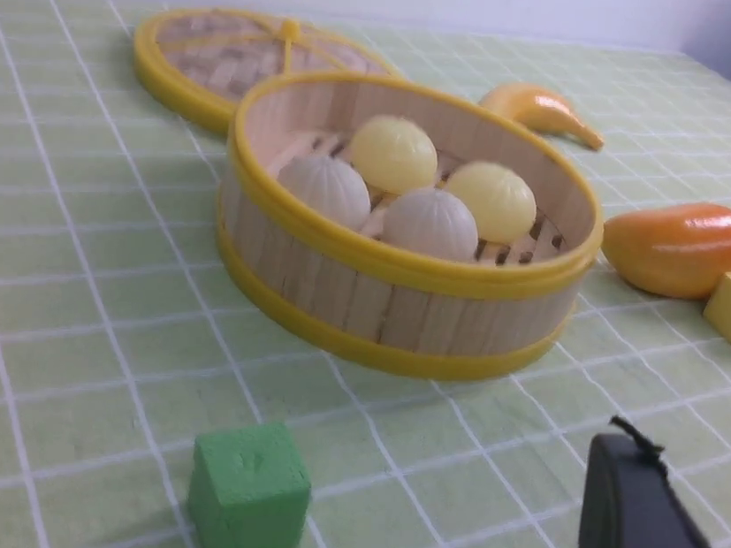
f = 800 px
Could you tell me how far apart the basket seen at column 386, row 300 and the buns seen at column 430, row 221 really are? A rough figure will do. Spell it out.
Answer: Six centimetres.
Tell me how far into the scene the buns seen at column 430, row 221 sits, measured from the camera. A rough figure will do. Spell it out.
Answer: Forty-one centimetres.
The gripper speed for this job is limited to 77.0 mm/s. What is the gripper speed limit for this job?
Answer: The gripper speed limit is 77.0 mm/s.
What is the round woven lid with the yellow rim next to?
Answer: the bamboo steamer basket
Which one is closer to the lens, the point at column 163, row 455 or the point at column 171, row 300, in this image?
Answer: The point at column 163, row 455.
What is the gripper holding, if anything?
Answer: nothing
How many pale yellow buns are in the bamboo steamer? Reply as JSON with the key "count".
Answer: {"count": 2}
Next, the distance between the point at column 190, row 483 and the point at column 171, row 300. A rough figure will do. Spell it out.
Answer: Twelve centimetres.
